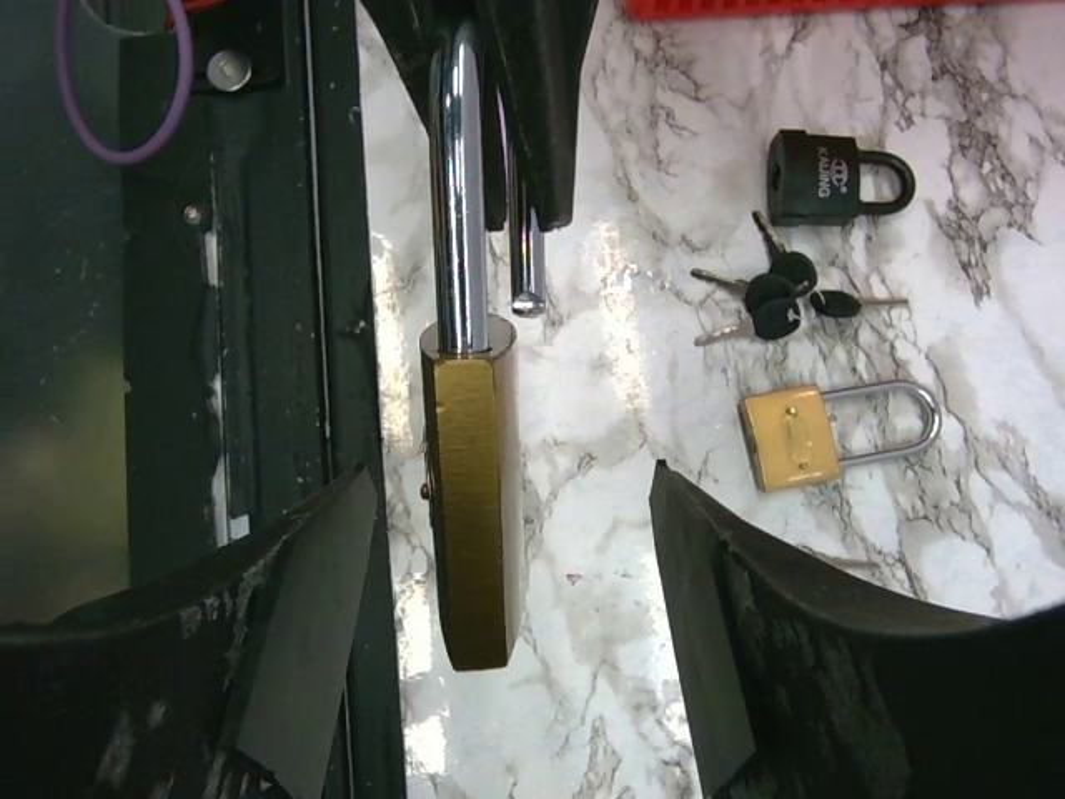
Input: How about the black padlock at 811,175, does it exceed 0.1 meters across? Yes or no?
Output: no
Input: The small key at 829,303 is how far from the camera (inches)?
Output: 15.3 inches
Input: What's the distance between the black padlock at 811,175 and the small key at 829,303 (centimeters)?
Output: 7.8 centimeters
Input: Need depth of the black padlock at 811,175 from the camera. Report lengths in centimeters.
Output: 38.9 centimeters
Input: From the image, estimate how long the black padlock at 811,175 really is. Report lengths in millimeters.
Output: 90 millimeters
